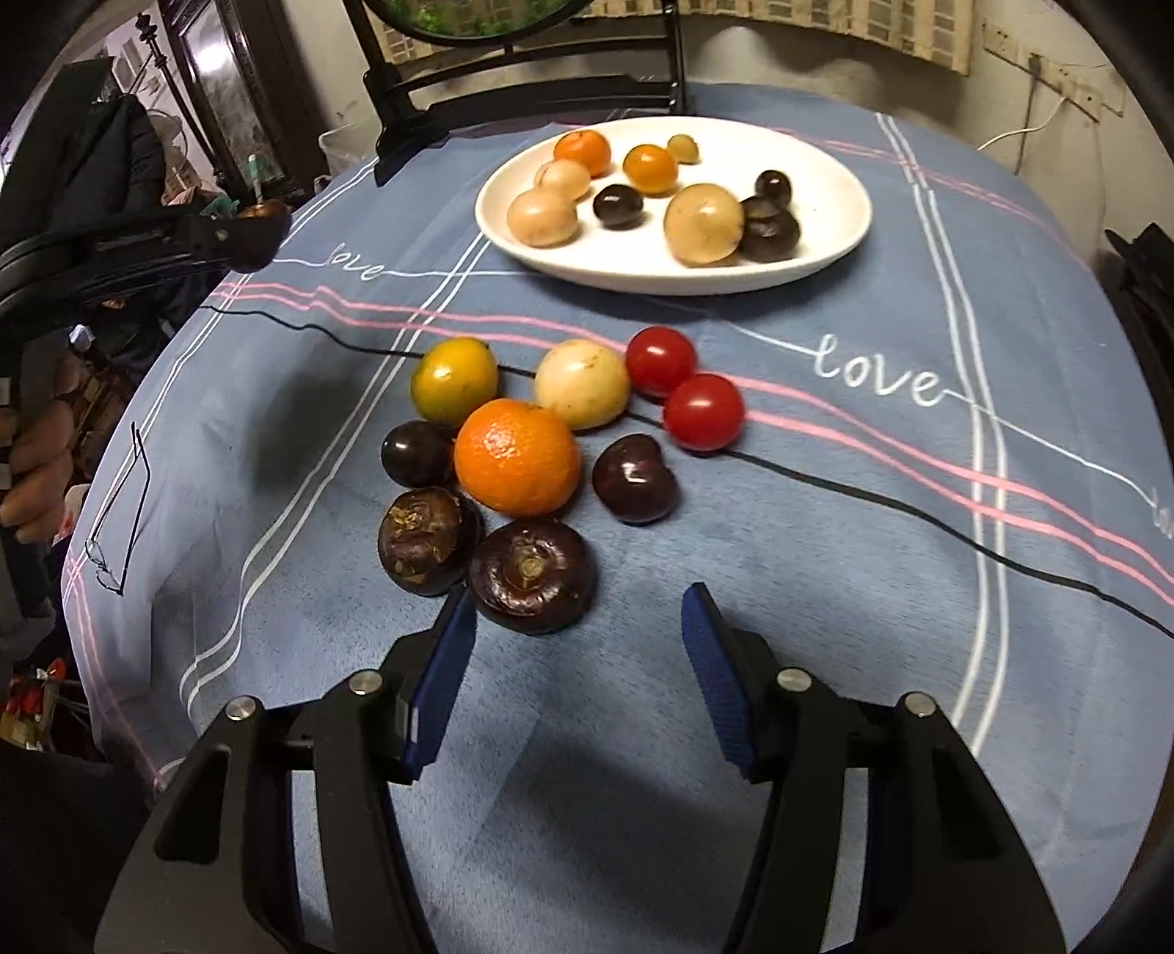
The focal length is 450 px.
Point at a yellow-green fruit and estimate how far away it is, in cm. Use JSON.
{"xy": [454, 379], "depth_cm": 17.9}
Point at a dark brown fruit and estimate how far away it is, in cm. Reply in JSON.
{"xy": [532, 574], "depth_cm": 14.5}
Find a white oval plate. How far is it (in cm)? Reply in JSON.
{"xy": [833, 207], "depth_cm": 22.2}
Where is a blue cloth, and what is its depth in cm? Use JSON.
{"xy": [580, 813], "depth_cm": 11.5}
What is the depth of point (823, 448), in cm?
16.1
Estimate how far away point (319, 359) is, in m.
0.250
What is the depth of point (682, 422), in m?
0.162
